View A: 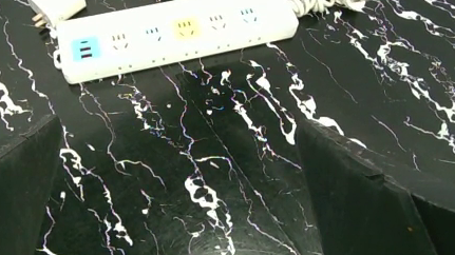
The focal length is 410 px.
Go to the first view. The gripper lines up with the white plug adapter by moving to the left.
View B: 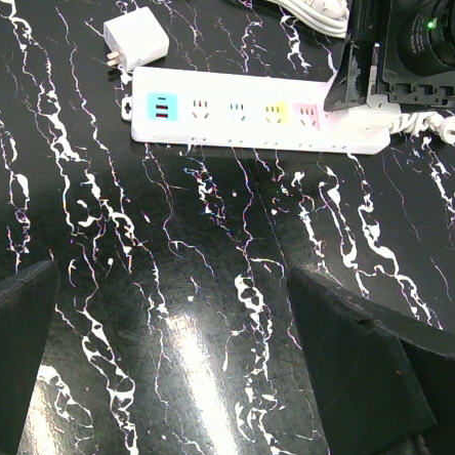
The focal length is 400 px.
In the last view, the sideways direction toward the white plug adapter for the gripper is left.
